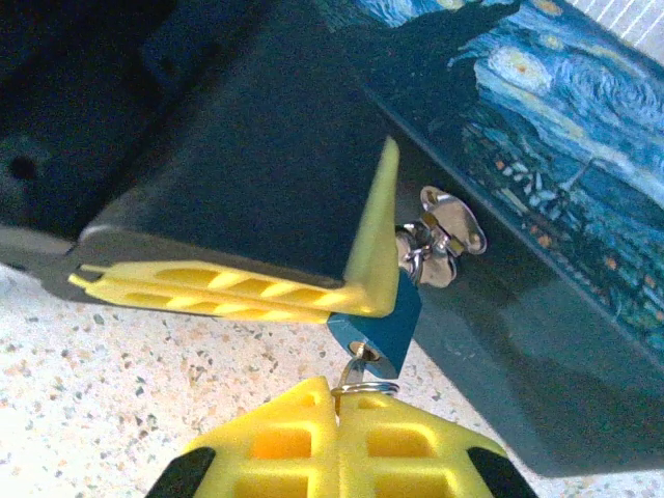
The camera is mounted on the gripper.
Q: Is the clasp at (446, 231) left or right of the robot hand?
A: Right.
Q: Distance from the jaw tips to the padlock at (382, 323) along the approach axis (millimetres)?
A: 8 mm more.
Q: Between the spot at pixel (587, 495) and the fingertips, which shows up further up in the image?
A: The fingertips are further up in the image.
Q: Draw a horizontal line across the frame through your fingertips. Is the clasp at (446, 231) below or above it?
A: The clasp at (446, 231) appears above the fingertips in the frame.
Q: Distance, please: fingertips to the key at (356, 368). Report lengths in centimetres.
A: About 0.9 cm.
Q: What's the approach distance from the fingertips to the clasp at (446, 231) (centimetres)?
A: Around 3.2 cm forward.
